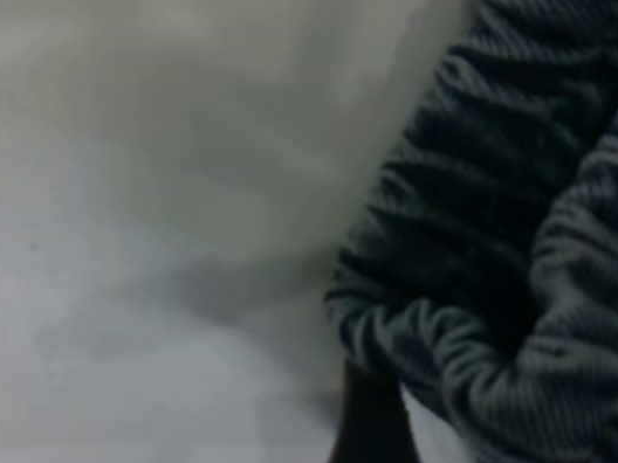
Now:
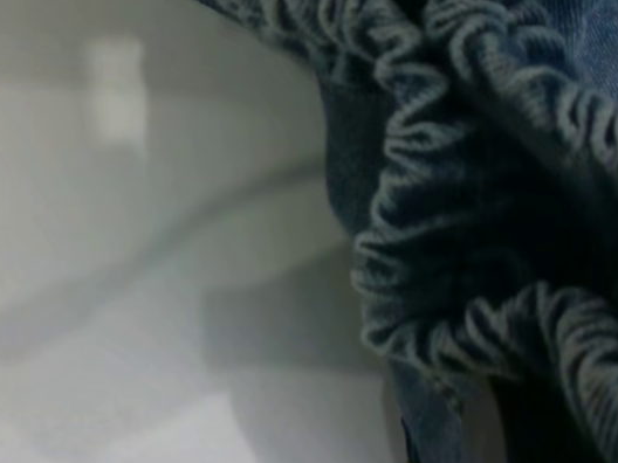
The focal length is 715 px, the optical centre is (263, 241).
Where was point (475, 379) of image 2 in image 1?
on the gripper
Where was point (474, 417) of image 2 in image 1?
on the gripper
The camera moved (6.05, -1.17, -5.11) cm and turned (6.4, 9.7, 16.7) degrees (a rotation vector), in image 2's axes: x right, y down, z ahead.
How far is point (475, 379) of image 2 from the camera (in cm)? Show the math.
Match in image 1: it moves with the camera, so can't triangulate
Depth ≈ 12.1 cm
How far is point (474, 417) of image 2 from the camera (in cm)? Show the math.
Match in image 1: it moves with the camera, so can't triangulate
Depth ≈ 11.9 cm
